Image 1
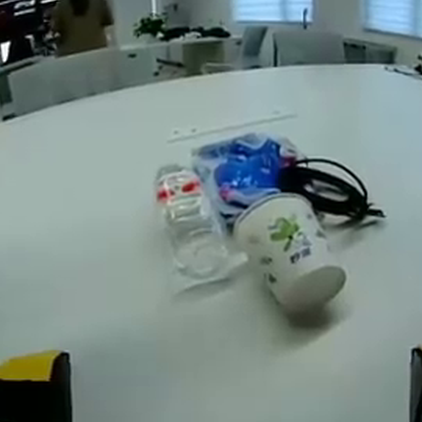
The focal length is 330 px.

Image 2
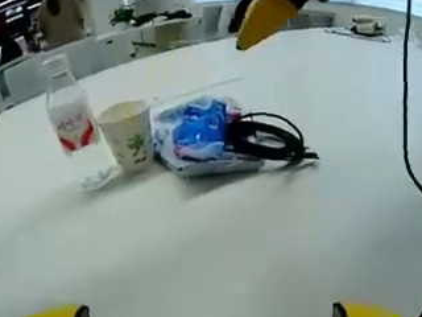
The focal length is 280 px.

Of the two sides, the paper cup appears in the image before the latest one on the right.
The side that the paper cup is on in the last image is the left.
